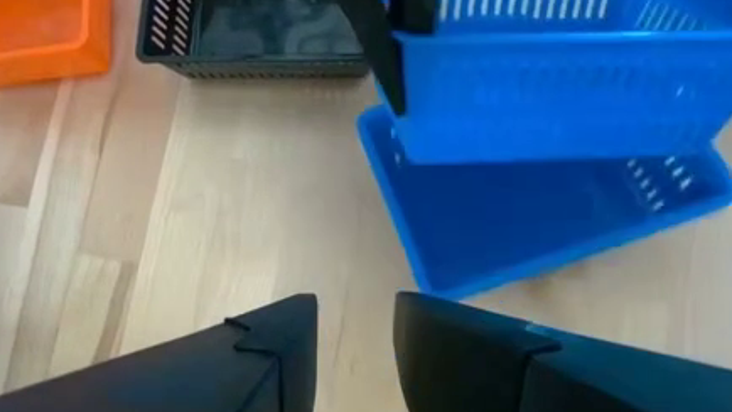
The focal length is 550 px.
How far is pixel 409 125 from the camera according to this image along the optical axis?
0.231m

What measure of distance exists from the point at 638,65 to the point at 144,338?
0.312 meters

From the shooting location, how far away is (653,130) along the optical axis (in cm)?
24.8

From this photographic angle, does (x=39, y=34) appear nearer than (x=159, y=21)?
No

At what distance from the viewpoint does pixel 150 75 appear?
1.279 ft

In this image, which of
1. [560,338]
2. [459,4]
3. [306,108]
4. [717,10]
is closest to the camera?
[560,338]

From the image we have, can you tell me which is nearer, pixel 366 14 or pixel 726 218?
pixel 366 14

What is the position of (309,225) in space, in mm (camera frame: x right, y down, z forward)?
(-39, 13, 362)

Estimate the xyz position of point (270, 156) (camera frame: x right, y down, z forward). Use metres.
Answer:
(-0.067, -0.034, 0.374)

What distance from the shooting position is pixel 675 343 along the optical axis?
345 mm

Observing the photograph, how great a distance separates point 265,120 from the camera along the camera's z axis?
0.380 meters

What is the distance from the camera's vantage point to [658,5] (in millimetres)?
297

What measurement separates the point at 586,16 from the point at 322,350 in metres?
0.248

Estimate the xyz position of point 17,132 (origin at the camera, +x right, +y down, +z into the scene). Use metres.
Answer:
(-0.260, -0.055, 0.380)

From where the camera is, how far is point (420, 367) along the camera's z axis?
88 mm

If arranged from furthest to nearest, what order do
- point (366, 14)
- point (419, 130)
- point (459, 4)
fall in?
point (459, 4) > point (419, 130) > point (366, 14)

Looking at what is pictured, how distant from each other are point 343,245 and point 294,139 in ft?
0.268

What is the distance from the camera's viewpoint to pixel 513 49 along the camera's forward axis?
0.684ft

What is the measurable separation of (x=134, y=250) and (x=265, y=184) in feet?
0.333

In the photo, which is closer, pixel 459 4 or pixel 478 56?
pixel 478 56

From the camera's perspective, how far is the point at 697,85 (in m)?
0.233

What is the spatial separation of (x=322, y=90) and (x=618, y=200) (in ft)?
0.671

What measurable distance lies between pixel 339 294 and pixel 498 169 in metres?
0.132
